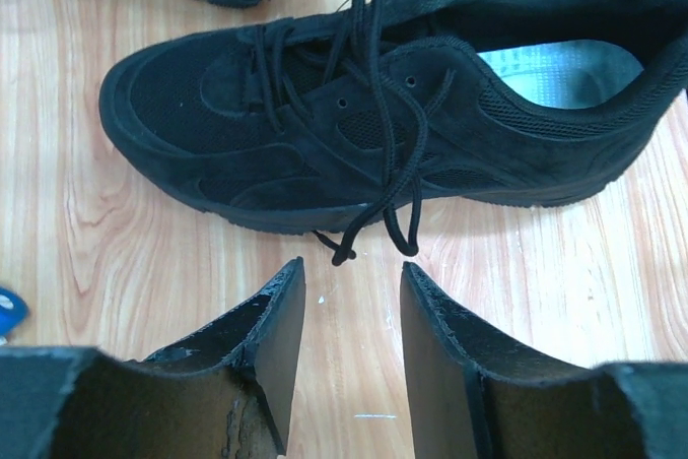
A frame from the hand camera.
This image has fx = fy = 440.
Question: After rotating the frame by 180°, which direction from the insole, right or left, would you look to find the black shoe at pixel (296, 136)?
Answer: Right

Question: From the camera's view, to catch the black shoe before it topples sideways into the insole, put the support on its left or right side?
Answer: Right

